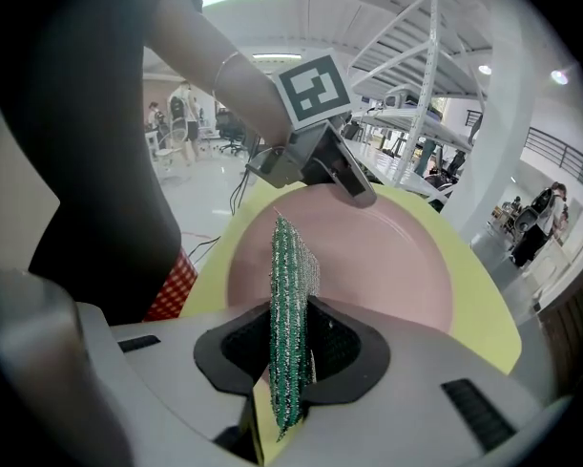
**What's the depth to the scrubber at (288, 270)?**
approximately 9.5 centimetres

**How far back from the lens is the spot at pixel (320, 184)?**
approximately 17.6 centimetres

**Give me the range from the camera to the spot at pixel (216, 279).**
approximately 16.0 centimetres

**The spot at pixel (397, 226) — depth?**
approximately 17.0 centimetres

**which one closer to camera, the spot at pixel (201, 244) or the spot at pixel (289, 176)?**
the spot at pixel (289, 176)

